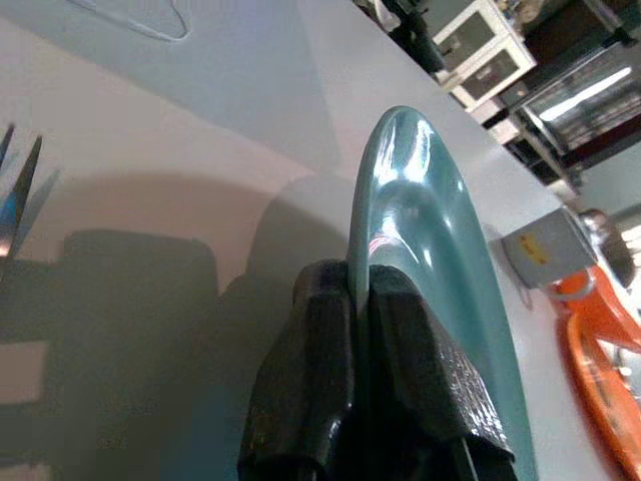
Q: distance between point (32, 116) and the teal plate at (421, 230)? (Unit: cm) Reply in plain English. ~16.5cm
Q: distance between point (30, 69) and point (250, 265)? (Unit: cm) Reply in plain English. ~9.0cm
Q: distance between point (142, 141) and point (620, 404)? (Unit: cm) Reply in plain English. ~50.3cm
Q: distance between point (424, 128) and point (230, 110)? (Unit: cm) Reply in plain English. ~8.7cm
